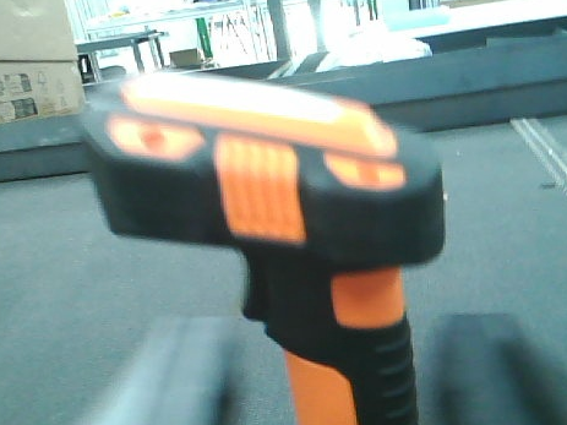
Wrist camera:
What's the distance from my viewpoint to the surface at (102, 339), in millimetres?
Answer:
I'd estimate 413 mm.
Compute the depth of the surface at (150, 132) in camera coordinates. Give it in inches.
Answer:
I'd estimate 6.6 in.
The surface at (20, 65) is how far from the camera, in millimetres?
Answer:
Around 900 mm.
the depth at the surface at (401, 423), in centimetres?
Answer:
Its depth is about 21.0 cm.
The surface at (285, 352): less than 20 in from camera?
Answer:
yes
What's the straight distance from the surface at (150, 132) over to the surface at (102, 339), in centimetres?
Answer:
It comes to 28.0 cm.
